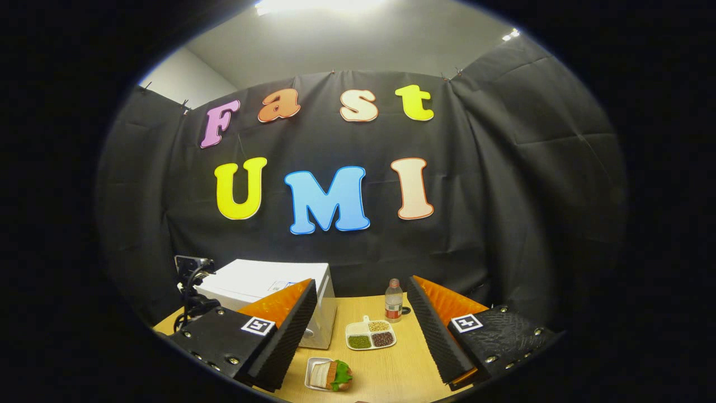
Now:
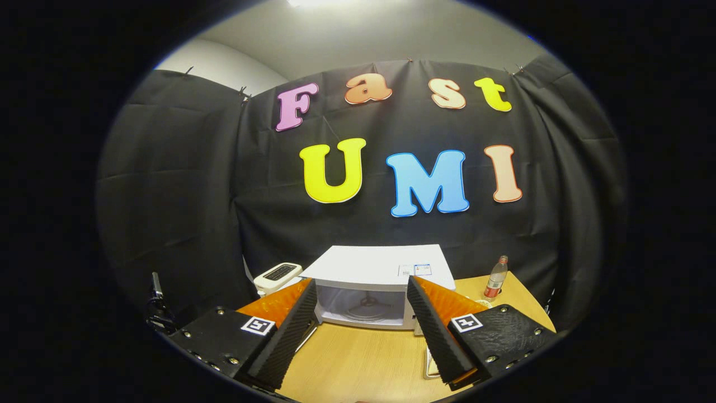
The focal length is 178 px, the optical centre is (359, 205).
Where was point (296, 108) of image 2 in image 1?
[218, 126]
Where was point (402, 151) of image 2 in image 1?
[300, 170]
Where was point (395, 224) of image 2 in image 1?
[295, 241]
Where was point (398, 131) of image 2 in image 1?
[300, 149]
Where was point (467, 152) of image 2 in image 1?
[370, 167]
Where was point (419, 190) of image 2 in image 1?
[316, 208]
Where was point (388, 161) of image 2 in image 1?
[286, 180]
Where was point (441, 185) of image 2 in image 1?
[338, 203]
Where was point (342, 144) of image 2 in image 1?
[247, 163]
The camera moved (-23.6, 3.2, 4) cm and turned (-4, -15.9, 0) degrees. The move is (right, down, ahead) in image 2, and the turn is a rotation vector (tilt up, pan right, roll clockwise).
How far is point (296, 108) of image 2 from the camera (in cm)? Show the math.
In image 1: (218, 126)
Lens distortion: too large to triangulate
Estimated depth ≈ 76.2 cm
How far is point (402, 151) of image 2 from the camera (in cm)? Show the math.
In image 1: (300, 170)
Lens distortion: too large to triangulate
Estimated depth ≈ 72.4 cm
